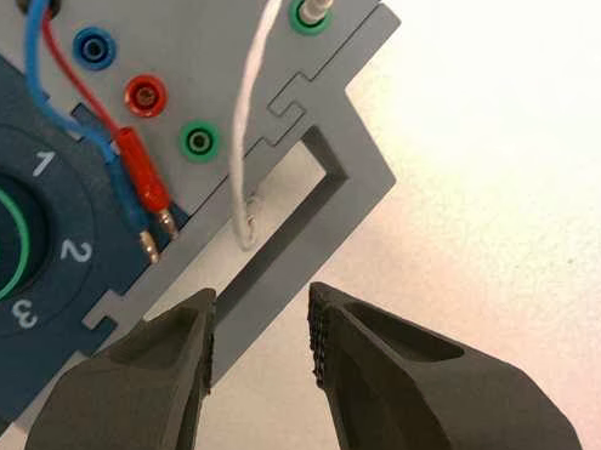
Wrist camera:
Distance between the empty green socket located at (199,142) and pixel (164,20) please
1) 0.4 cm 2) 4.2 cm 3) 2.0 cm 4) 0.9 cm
2
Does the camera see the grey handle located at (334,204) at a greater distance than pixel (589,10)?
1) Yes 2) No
2
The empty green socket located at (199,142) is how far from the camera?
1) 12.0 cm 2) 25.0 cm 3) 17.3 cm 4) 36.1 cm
3
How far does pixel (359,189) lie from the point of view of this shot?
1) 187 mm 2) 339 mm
1
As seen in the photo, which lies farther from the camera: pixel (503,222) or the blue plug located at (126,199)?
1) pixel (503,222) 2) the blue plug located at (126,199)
1
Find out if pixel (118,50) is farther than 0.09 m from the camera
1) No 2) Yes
2
